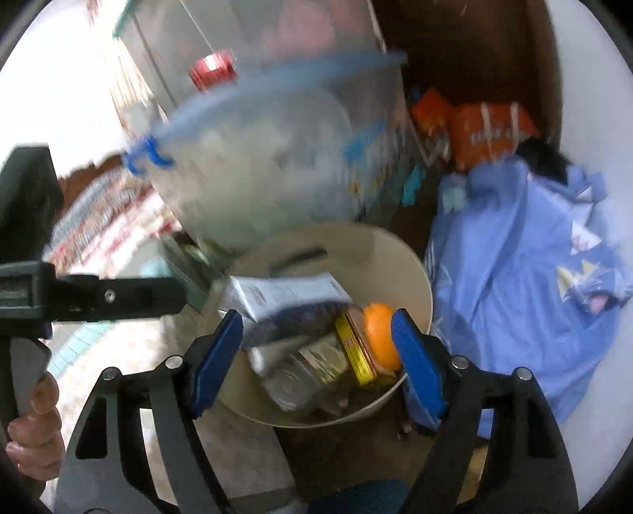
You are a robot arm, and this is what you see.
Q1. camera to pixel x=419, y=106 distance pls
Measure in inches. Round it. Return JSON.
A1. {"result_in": 26}

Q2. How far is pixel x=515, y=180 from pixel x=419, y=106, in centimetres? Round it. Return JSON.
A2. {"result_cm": 49}

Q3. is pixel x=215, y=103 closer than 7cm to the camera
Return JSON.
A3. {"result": false}

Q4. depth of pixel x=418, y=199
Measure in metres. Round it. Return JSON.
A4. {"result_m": 0.60}

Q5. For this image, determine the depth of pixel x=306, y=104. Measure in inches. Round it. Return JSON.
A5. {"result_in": 9}

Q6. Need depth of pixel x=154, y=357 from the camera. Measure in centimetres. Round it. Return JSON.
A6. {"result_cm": 19}

